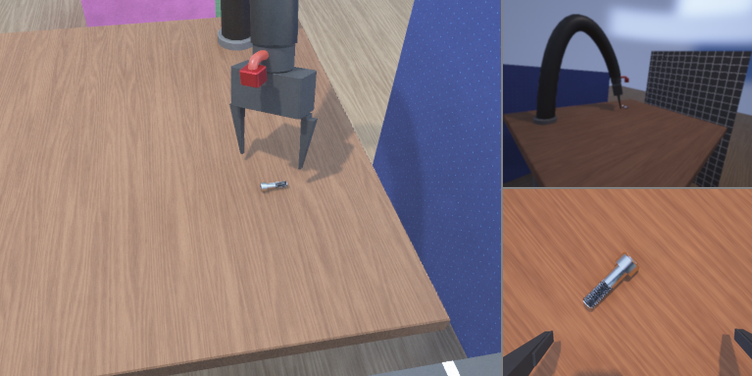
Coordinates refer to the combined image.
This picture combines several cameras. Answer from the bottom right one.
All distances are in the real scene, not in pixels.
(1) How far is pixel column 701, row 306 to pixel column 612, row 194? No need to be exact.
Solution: The distance from pixel column 701, row 306 to pixel column 612, row 194 is 10 centimetres.
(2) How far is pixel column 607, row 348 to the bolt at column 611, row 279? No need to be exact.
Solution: The distance from pixel column 607, row 348 to the bolt at column 611, row 279 is 5 centimetres.
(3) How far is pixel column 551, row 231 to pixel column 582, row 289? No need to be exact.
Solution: The distance from pixel column 551, row 231 to pixel column 582, row 289 is 5 centimetres.
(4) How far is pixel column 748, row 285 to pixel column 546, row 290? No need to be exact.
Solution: The distance from pixel column 748, row 285 to pixel column 546, row 290 is 14 centimetres.
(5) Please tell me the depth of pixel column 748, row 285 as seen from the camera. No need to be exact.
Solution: In camera coordinates, pixel column 748, row 285 has a depth of 17 centimetres.
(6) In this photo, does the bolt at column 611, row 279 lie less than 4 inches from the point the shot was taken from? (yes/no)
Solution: No.
